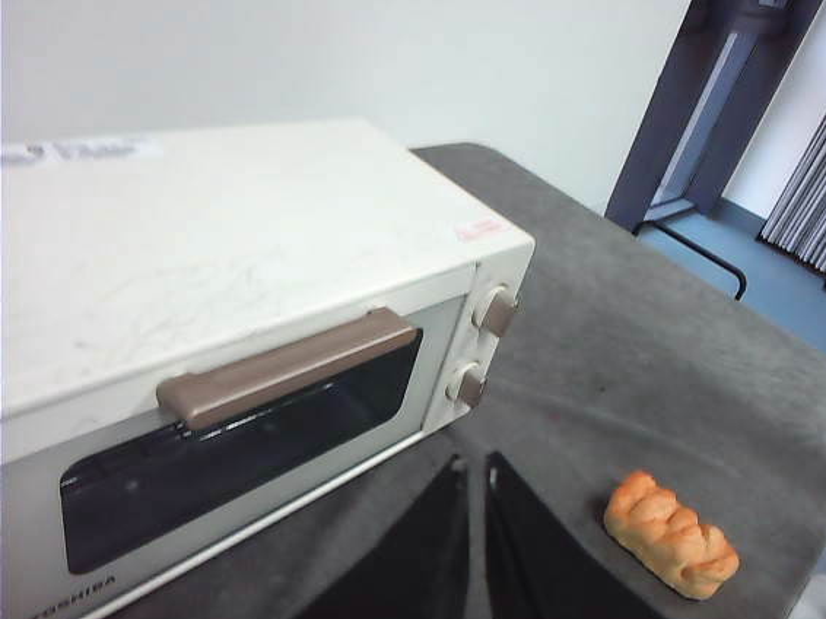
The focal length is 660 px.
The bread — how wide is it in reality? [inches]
2.2 in
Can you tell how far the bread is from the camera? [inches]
19.9 in
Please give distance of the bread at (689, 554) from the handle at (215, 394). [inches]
14.8 in
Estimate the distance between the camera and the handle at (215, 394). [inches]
11.6 in
